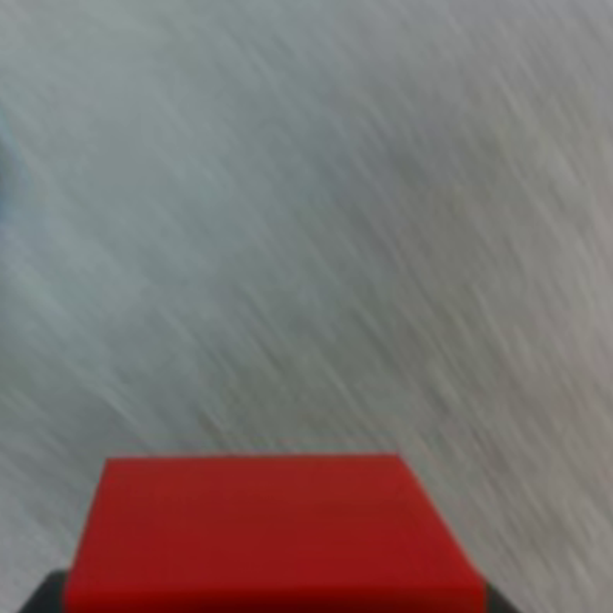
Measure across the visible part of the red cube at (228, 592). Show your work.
Real size ≈ 4.1 cm
Opposite edges: (65, 592), (483, 592)
Size in the image = 483 − 65 = 418 px
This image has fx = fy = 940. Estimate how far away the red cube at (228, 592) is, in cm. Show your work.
Distance = focal length × real size / size in the image = 940 × 4.1 / 418 = 9.2 cm
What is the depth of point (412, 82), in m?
0.264
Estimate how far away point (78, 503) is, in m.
0.257
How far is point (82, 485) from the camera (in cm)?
25.7
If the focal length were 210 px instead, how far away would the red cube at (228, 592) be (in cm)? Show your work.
Distance = focal length × real size / size in the image = 210 × 4.1 / 418 = 2.1 cm
